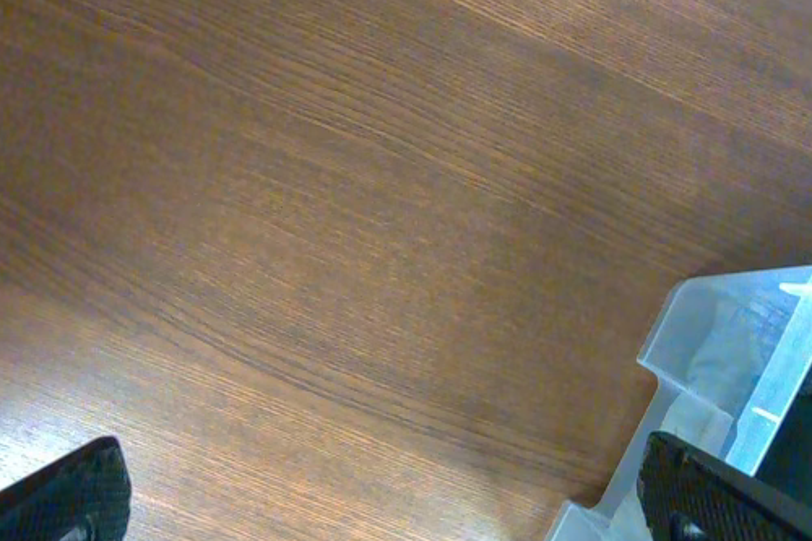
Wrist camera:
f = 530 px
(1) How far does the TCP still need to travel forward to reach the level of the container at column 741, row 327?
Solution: The container at column 741, row 327 is 0.173 m ahead.
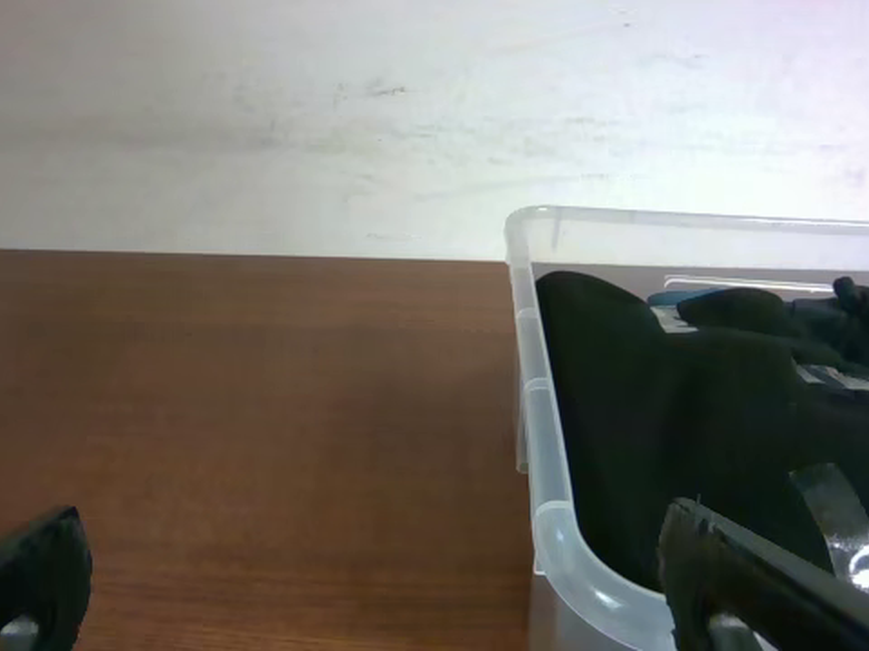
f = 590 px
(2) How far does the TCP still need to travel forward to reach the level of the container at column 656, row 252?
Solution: The container at column 656, row 252 is 0.268 m ahead.
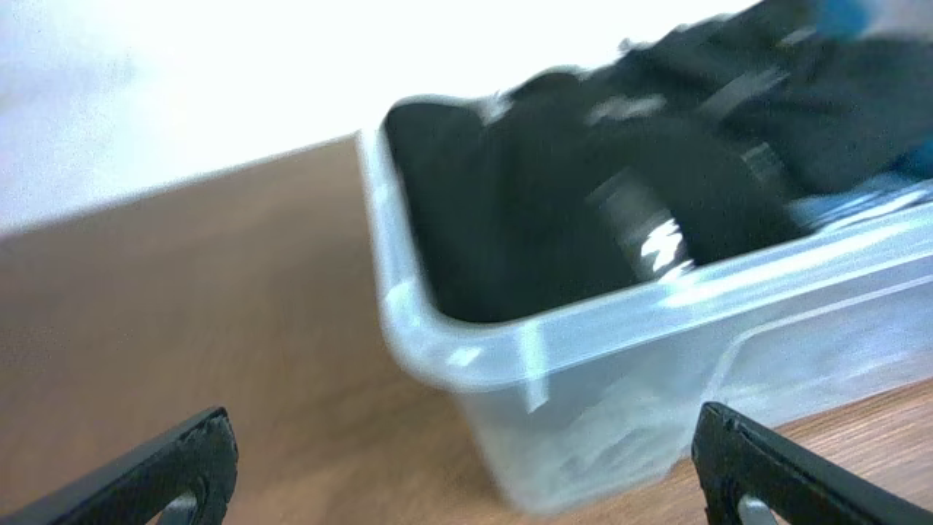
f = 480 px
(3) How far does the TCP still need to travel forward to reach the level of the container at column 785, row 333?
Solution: The container at column 785, row 333 is 0.055 m ahead.
